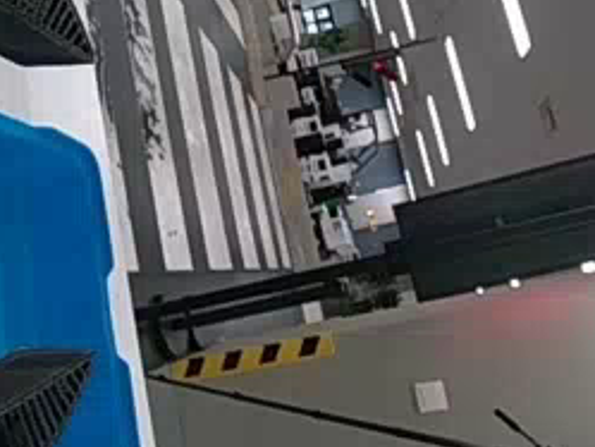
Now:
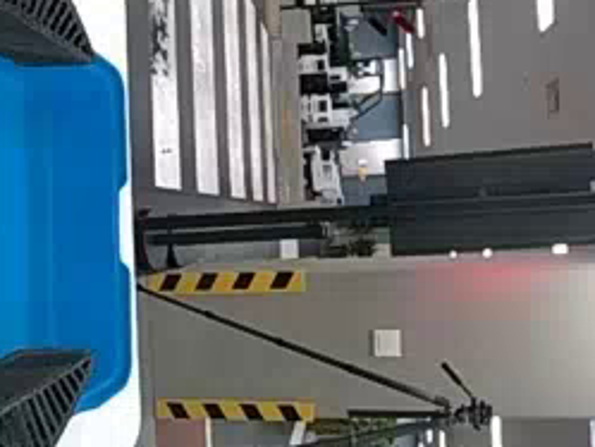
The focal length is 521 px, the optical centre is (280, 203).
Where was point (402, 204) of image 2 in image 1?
[419, 246]
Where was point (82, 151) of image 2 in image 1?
[60, 241]
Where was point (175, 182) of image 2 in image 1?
[186, 264]
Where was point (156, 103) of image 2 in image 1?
[156, 188]
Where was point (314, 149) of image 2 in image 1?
[320, 208]
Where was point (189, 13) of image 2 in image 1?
[177, 95]
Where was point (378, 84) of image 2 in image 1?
[373, 135]
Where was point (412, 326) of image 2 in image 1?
[454, 374]
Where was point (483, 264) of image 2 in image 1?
[514, 296]
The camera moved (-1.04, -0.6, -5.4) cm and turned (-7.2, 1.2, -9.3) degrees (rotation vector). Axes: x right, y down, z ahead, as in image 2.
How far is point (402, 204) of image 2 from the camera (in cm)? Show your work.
In image 1: (419, 246)
Lens distortion: small
Corrected for the turn = (419, 246) rotated by (7.2, -1.2, 9.3) degrees = (403, 201)
Shift in y = 201 − 204 = -3 px, too small to triangulate
Estimated depth ≈ 171.7 cm
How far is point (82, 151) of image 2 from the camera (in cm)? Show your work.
In image 1: (60, 241)
Lens distortion: small
Corrected for the turn = (60, 241) rotated by (7.2, -1.2, 9.3) degrees = (48, 138)
Shift in x = 48 − 82 = -34 px
Pixels from centre = 48 − 280 = -232 px
Depth = (focal length × move right − pixels from centre × move ahead) ÷ shift = (521 × (-1.04) − (-232) × (-5.4)) ÷ (-34) = (-541.84 − 1252.8) ÷ (-34) = -1794.64 ÷ (-34) = 52.8 cm
